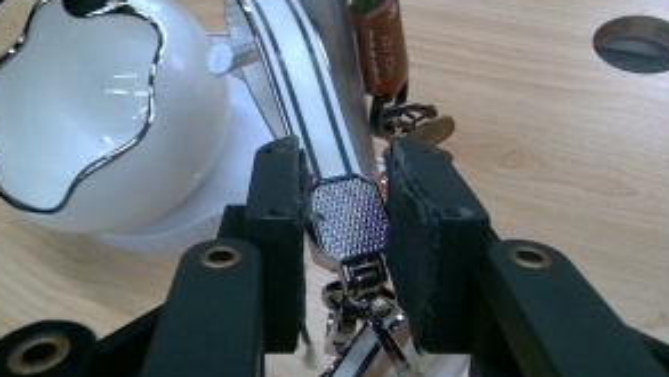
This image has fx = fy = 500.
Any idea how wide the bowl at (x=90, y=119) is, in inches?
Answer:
about 5.0 in
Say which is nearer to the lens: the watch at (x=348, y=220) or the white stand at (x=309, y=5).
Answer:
the watch
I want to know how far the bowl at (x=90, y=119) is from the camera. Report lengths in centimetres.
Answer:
about 30.5 cm
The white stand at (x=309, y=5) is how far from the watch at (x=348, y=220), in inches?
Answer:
about 2.8 in
